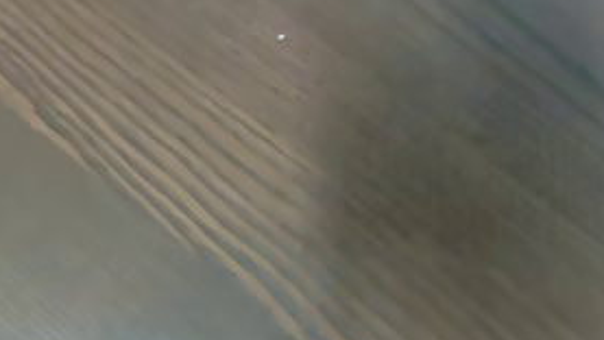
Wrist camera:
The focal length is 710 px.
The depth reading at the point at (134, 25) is 0.41 metres.
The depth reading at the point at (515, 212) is 0.39 metres.
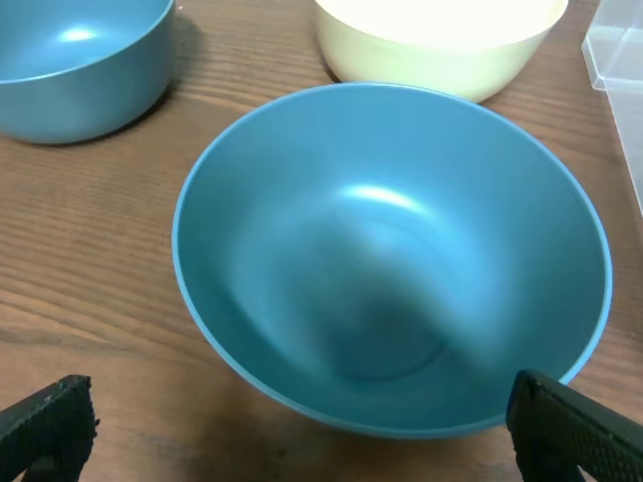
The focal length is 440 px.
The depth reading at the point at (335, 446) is 0.18 metres.
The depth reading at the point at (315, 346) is 0.20 metres.
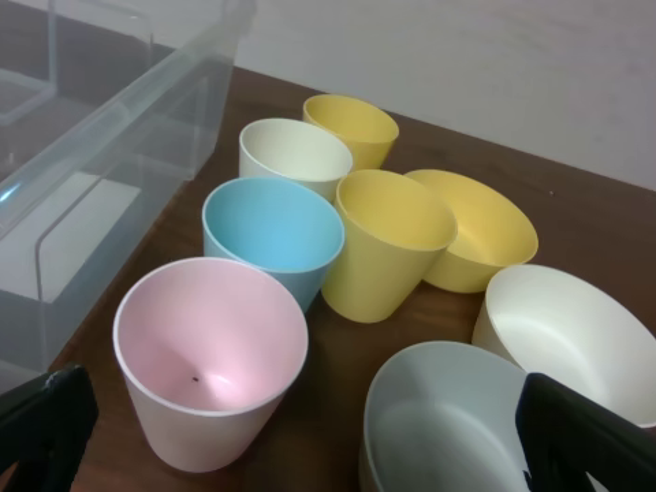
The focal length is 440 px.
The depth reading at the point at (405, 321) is 0.32 metres.
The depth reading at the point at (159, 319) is 0.20 metres.
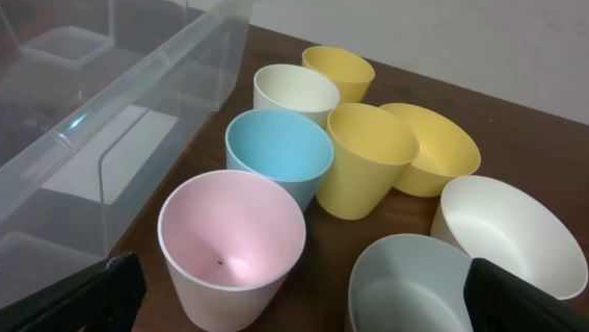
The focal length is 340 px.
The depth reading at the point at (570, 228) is 0.36 metres.
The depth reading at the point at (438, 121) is 0.39 metres.
